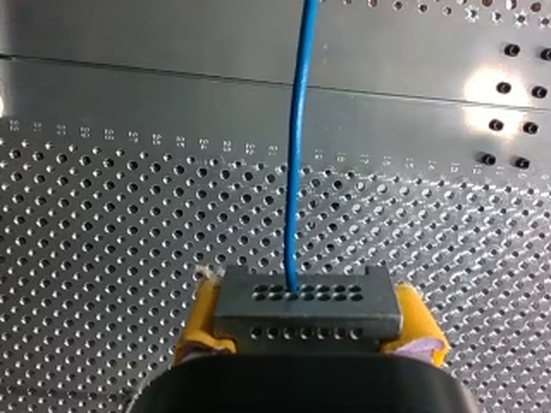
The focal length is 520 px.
Compute the depth of the surface at (x=138, y=224) in camera coordinates. I need it in m.
Answer: 0.474 m.
How far does the camera sit from the surface at (x=424, y=98) in m?
Answer: 0.433 m.
How far is the surface at (x=191, y=160) from me, looking through this camera in m?
Answer: 0.459 m.
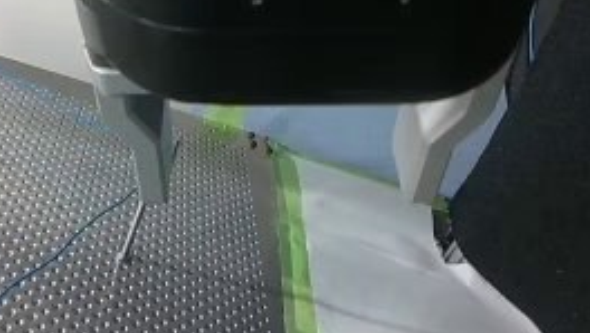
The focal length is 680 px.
Compute the depth of the surface at (x=150, y=331) in camera coordinates. I need it in m.
Answer: 0.681 m.
How far does the camera sit from the thin post located at (x=132, y=233) in m?
Answer: 0.739 m.
How far is the surface at (x=186, y=298) from me, looking through this camera in m?
Answer: 0.743 m.
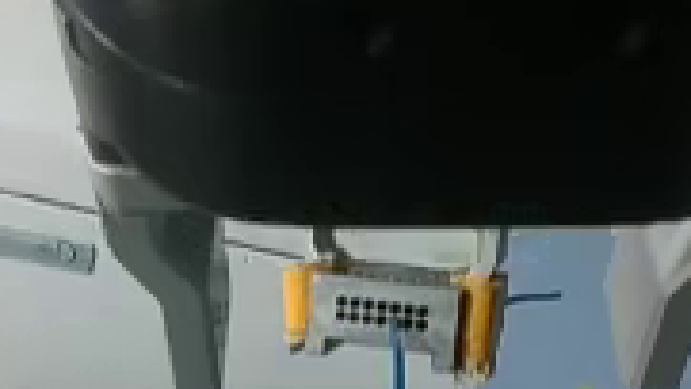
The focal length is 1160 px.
Compute the depth of the surface at (x=345, y=310) in camera coordinates. I need it in m.
Answer: 0.333 m.
How far does the camera sit from the surface at (x=544, y=360) in m?
Answer: 0.933 m.
How far is the surface at (x=276, y=295) from me, looking through this camera in m?
Answer: 1.053 m.
